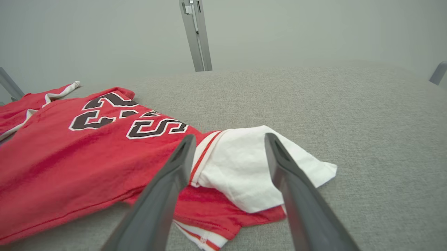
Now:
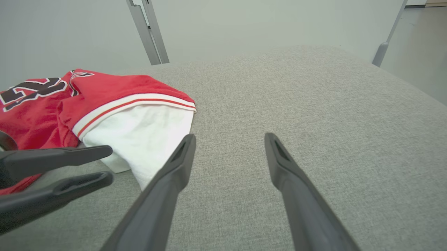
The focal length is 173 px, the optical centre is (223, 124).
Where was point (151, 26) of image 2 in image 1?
[199, 31]
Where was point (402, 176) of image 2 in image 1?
out of view
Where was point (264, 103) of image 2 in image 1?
[325, 121]
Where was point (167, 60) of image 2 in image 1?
[209, 66]
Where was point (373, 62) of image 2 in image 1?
[429, 81]
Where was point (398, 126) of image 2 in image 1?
out of view
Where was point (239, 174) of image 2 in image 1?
hidden
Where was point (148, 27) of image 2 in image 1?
[197, 32]
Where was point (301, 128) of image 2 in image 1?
[369, 152]
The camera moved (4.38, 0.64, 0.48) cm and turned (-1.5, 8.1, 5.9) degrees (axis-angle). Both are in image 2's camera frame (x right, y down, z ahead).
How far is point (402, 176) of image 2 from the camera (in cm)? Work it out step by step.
Match in image 1: out of view, so can't triangulate
Depth by eye ~ 15.5 cm
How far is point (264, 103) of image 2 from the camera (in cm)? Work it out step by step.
Match in image 1: (325, 121)
Lens distortion: small
Without the rotation = (325, 121) rotated by (1.5, -8.1, -5.9) degrees = (294, 108)
Disparity in x = 294 - 264 = 30 px
Pixels from centre = 294 - 223 = 71 px
Depth = (focal length * move right - pixels from centre * move ahead) / disparity = (173 * 4.38 - 71 * 0.48) / 30 = (757.74 - 34.08) / 30 = 723.66 / 30 = 24.1 cm
